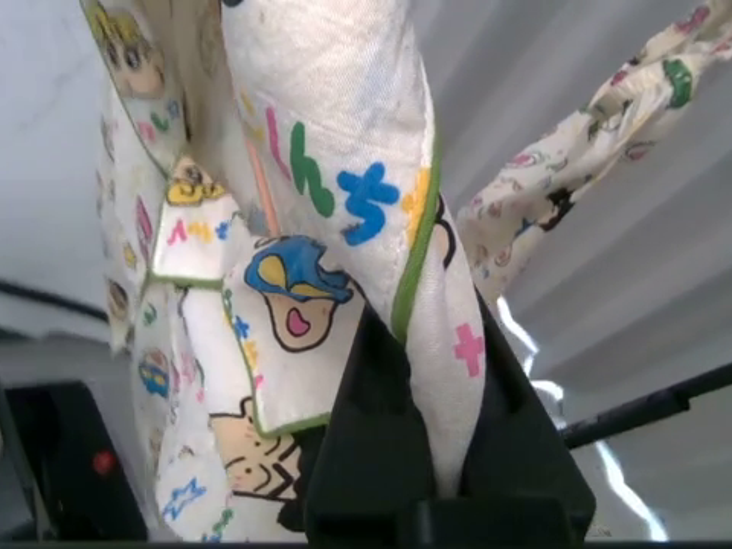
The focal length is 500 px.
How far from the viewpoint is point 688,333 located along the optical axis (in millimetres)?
1106

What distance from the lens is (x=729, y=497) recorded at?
1.18m

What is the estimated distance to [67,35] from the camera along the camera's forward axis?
1.42 metres

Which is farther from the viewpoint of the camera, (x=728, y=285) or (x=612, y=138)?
(x=728, y=285)

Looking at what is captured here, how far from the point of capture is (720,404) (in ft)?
3.66

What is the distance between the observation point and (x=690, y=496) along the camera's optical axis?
4.140 ft

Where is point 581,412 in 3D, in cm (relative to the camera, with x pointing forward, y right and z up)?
(138.5, 61.3, -39.4)

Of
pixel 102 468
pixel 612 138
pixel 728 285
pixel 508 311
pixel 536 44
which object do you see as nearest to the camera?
pixel 612 138

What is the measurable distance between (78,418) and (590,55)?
1283 mm

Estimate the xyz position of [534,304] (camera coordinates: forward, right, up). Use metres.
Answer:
(1.491, 0.511, -0.091)

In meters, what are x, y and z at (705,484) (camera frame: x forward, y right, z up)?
(1.219, 0.861, -0.533)

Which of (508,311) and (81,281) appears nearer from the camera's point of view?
(81,281)

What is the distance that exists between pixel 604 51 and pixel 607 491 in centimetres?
118.0

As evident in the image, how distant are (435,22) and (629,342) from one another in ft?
3.50

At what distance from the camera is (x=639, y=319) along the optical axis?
1.21 metres

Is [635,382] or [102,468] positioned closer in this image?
[102,468]

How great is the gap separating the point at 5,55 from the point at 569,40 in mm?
1463

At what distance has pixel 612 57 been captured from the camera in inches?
43.89

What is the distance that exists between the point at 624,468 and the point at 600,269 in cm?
60.4

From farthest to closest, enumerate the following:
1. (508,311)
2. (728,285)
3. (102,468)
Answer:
(508,311), (728,285), (102,468)

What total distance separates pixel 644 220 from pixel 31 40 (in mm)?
1685

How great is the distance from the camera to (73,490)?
68.6 cm

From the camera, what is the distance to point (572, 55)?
3.908 feet
